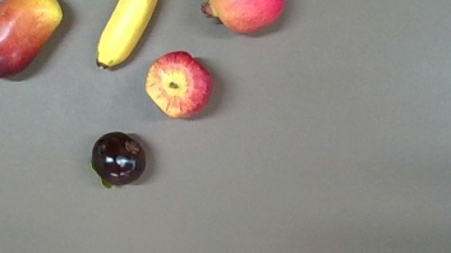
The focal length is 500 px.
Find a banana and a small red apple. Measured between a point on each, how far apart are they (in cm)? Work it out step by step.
Banana: at (136, 5), depth ~ 53.0 cm
Small red apple: at (179, 82), depth ~ 51.0 cm
Offset in the image plane ~ 9.9 cm
Depth offset = 53.0 - 51.0 = 2.0 cm
Distance = sqrt(offset in the image plane**2 + depth offset**2) = sqrt(9.9**2 + 2.0**2) = 10.1 cm
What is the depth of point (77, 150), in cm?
59.5
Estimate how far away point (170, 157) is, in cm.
58.6
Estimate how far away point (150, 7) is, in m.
0.536
